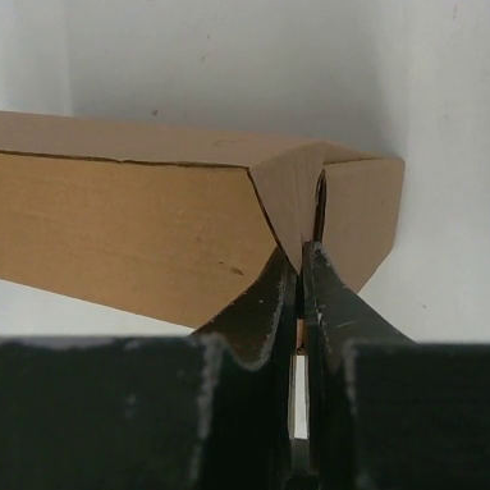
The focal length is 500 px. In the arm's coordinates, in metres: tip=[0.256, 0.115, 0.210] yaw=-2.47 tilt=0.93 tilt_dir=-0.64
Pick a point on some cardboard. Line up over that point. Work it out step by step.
Cardboard: pixel (155, 220)
Where the gripper would land: (399, 219)
Offset right in the picture ≈ -0.054 m
Offset up in the picture ≈ 0.008 m
Picture right, in the arm's axes = (cos(yaw), sin(yaw)) = (cos(-2.47), sin(-2.47)) = (-0.783, -0.622)
Picture up, in the arm's axes = (-sin(yaw), cos(yaw)) = (0.622, -0.783)
Move = offset right · picture right + offset up · picture up = -0.054 · (-0.783, -0.622) + 0.008 · (0.622, -0.783) = (0.047, 0.027) m
Target = tip + move = (0.256, 0.115) + (0.047, 0.027) = (0.303, 0.142) m
Distance to move = √(0.047² + 0.027²) = 0.054 m
Lined up before moving (within 0.02 m)? 0.054 ≥ 0.02, so no
